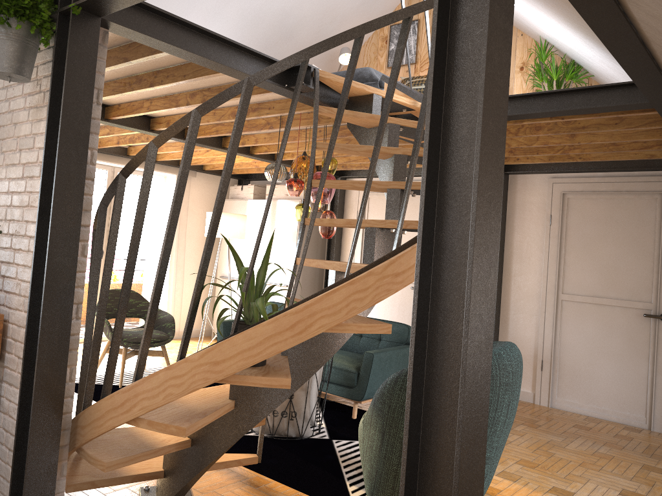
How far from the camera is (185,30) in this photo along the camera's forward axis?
2972 millimetres

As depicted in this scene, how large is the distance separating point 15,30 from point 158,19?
64 cm

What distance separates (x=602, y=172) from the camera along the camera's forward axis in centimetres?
556

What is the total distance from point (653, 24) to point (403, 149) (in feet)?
4.95

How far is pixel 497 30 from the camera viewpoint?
49.6 inches

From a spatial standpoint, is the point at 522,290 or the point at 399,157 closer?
the point at 399,157

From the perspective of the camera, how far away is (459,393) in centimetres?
119

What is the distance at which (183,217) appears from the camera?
7.94 m

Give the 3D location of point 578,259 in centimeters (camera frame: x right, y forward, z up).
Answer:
(245, 565, -36)

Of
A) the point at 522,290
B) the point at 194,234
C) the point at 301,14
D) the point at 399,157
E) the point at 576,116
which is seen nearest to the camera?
the point at 399,157

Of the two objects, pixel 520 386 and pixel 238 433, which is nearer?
pixel 238 433

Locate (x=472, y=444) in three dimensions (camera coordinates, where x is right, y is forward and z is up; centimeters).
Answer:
(30, 123, -47)

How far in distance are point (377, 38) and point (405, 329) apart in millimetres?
4026

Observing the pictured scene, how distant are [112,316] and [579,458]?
4.34 m

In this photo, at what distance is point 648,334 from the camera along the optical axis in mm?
5221

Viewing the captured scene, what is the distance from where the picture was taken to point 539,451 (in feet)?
14.1

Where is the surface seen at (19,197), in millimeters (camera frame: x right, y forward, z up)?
(-1551, 2848, 131)

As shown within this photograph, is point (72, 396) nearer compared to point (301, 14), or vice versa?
point (72, 396)

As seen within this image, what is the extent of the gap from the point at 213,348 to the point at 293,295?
0.37 metres

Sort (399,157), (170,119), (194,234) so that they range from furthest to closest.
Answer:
(194,234) → (170,119) → (399,157)

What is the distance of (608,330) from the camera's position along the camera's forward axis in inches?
214

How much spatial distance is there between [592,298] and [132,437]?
448cm

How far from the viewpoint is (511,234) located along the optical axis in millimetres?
6116
